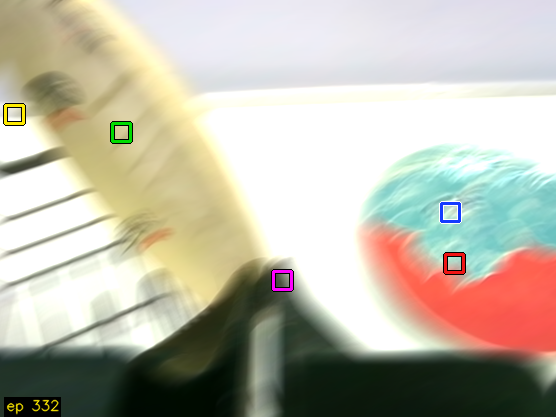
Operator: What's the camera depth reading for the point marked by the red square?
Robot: 37 cm
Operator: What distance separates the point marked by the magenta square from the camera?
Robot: 13 cm
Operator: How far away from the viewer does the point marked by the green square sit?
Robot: 19 cm
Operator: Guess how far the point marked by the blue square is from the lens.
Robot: 41 cm
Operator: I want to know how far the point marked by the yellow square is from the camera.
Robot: 49 cm
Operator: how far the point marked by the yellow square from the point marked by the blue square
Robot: 46 cm
